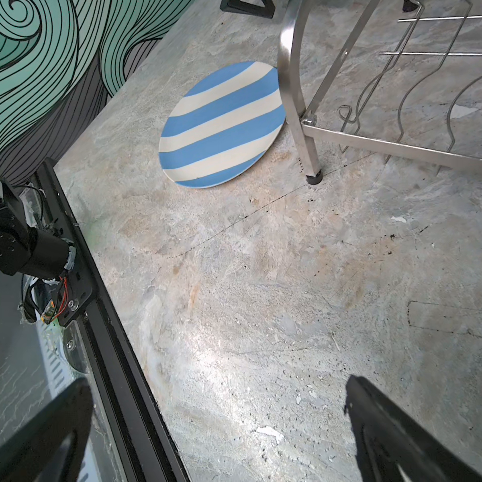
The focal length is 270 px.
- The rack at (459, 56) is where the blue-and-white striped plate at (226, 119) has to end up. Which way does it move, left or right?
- Right
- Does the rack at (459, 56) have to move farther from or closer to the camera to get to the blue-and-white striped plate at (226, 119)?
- Farther
